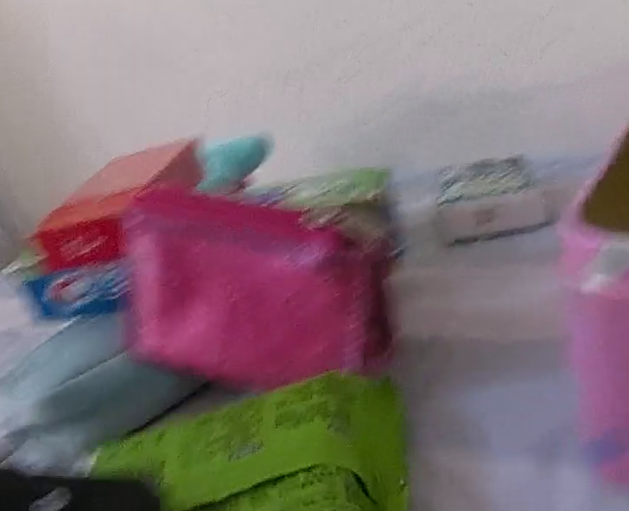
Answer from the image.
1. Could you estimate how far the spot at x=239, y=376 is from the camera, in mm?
235 mm from the camera.
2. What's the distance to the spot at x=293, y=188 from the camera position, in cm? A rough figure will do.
About 29 cm.
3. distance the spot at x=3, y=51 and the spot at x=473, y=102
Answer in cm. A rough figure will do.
roughly 53 cm
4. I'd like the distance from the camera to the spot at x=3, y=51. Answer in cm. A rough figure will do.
Around 66 cm.
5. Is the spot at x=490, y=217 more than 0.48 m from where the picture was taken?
No.
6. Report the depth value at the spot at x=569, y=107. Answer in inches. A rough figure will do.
Maybe 17 in.
